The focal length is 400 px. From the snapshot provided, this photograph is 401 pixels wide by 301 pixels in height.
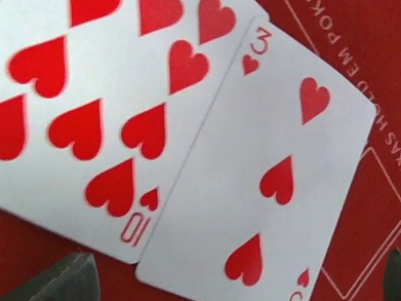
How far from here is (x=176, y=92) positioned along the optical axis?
0.112 meters

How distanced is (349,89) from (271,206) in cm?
5.2

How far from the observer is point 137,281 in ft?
0.363

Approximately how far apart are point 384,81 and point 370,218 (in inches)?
2.06

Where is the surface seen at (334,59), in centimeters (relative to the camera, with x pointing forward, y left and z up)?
(13.7, -4.7, 3.2)

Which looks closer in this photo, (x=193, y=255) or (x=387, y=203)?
(x=193, y=255)

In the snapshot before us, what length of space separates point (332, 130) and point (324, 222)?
32mm

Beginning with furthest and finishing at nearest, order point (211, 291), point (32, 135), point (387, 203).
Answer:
point (387, 203) → point (211, 291) → point (32, 135)

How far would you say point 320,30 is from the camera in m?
0.134

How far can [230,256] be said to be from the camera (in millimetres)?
121

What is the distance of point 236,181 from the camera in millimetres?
121

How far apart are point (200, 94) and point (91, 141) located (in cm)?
3.3

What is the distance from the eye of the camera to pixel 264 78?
4.89 inches

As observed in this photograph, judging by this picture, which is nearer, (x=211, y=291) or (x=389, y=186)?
(x=211, y=291)

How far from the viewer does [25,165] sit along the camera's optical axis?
0.320 ft

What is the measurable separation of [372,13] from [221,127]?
78 millimetres

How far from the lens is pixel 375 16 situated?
0.145 m

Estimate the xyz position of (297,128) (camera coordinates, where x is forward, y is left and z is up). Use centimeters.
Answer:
(13.0, -3.2, 0.7)

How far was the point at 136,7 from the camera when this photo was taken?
0.106m

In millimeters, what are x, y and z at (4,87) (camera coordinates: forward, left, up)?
(95, 45, 15)

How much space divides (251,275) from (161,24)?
79mm

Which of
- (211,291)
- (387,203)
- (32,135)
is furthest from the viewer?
(387,203)

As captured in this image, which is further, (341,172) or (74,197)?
(341,172)
